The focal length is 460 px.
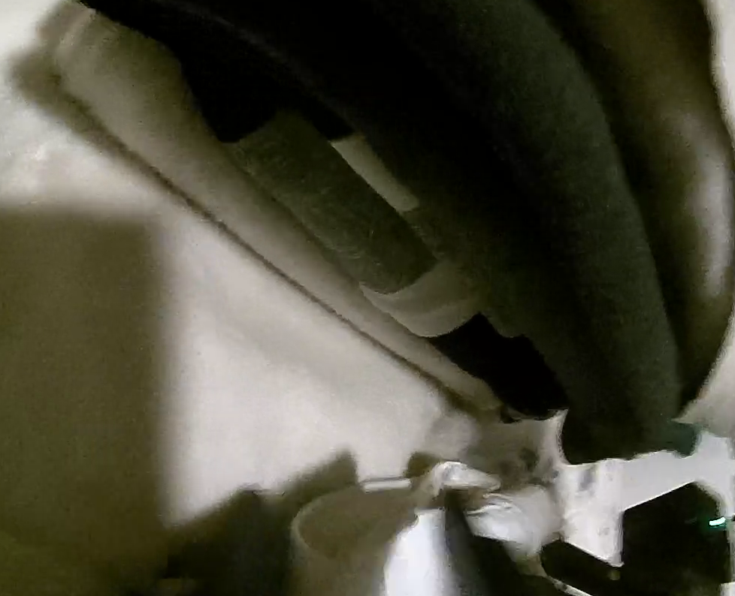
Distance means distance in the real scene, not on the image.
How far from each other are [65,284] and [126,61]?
0.176 feet

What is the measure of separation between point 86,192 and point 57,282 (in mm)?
23

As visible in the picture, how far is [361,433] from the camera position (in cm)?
16.2

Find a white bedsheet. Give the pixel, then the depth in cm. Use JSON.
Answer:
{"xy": [213, 336], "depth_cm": 11.7}

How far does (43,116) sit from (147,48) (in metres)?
0.029

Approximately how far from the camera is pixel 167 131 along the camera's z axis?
0.102 m

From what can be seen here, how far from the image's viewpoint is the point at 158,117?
0.099 meters

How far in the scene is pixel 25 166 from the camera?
0.260 feet

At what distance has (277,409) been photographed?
13.0 cm

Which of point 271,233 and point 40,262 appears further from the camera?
point 271,233

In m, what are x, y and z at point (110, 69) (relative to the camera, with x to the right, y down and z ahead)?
(-0.058, -0.057, 0.087)

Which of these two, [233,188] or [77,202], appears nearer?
[77,202]

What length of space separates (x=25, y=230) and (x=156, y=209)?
36 mm

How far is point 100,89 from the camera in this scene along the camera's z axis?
3.51 inches

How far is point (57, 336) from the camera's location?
81mm

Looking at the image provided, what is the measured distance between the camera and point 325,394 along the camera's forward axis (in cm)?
14.9

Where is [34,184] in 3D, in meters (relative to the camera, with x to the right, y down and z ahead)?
(-0.072, -0.029, 0.081)
